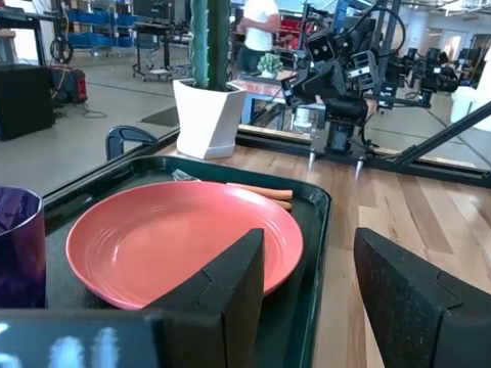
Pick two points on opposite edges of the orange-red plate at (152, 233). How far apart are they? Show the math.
Physical span ≈ 24.2 cm
Edges: (68, 255), (298, 228)
Span in pixels = √((298 − 68)² + (255 − 228)²) = 232 px
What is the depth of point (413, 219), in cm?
54.3
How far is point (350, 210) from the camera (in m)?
0.55
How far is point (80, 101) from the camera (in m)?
3.70
